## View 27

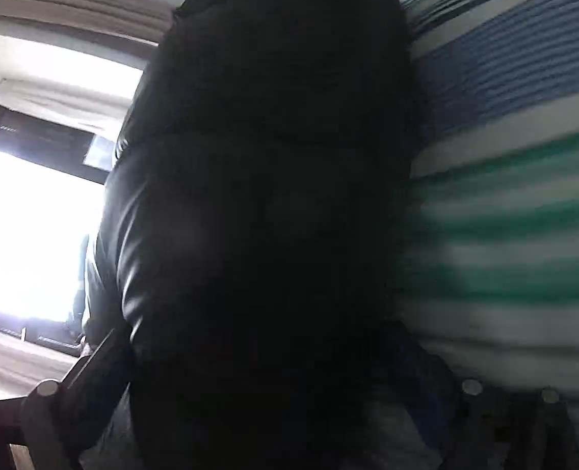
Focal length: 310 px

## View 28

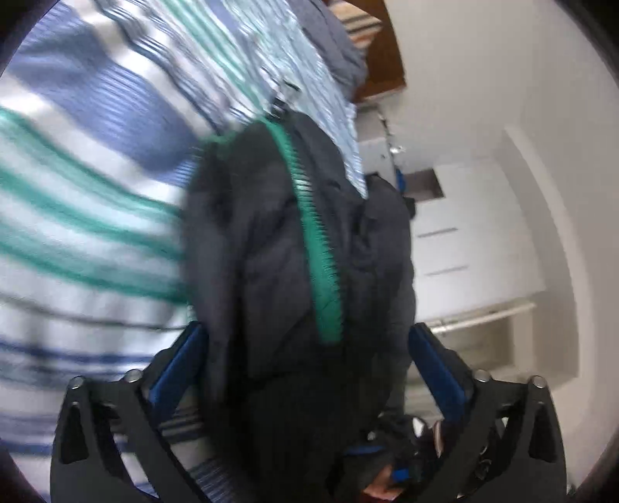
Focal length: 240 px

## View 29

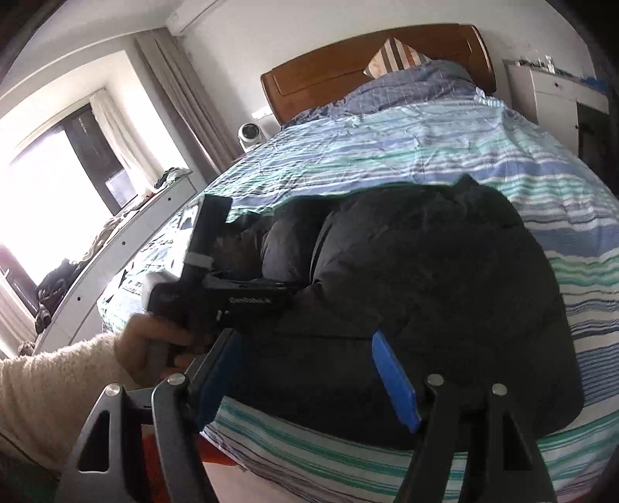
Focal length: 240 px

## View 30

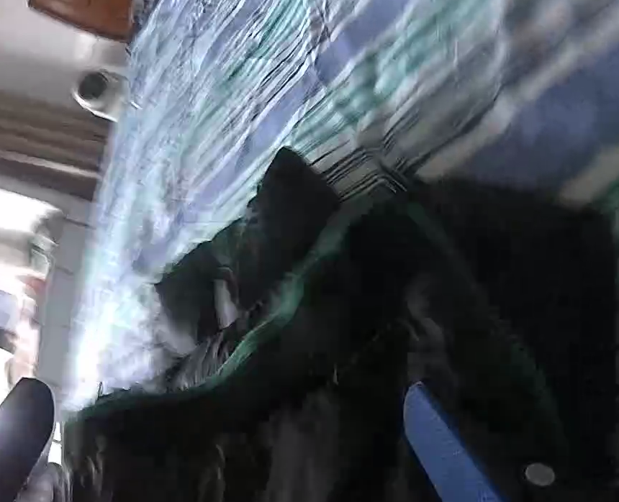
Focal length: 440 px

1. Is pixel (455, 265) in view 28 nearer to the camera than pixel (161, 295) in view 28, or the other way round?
pixel (161, 295) in view 28
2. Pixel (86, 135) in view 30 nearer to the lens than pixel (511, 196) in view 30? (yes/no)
no
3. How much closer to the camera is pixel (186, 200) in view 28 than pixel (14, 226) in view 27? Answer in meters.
1.77m
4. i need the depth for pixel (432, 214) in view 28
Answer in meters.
around 2.38m
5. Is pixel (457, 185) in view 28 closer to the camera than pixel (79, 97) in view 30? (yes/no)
no
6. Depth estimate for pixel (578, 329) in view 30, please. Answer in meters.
around 0.16m
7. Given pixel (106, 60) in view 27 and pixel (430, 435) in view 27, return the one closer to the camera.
pixel (430, 435) in view 27
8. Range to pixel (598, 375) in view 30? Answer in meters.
around 0.14m
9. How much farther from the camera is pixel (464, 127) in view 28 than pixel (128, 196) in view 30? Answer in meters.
1.00m
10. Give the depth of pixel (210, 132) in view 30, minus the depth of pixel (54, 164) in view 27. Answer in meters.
-1.52m
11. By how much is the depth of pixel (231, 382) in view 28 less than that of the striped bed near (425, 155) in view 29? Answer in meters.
0.37m
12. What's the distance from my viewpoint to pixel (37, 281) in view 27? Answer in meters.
around 1.94m
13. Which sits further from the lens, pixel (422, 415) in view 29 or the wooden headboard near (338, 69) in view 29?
the wooden headboard near (338, 69) in view 29
